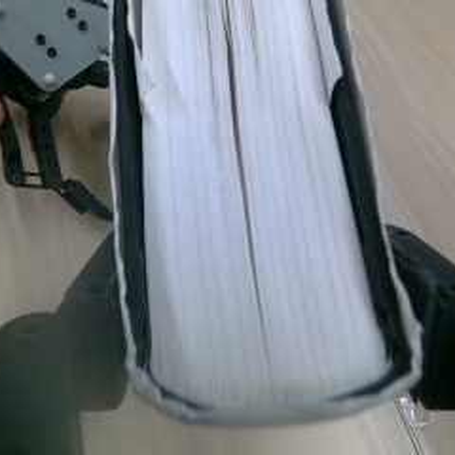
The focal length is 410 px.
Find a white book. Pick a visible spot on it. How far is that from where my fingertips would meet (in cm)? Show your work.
Where the fingertips would meet: pixel (251, 251), depth ~ 11.2 cm
White book: pixel (268, 345), depth ~ 8.7 cm
Ahead = object depth - fingertip depth = 8.7 - 11.2 = -2.5 cm
Right of the fingertips ~ 0.1 cm
Down from the fingertips ~ 1.9 cm
Total distance = sqrt(ahead**2 + right**2 + down**2) = sqrt((-2.5)**2 + 0.1**2 + 1.9**2) = 3.1 cm
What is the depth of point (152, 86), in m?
0.101
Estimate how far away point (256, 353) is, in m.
0.086
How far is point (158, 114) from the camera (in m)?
0.099
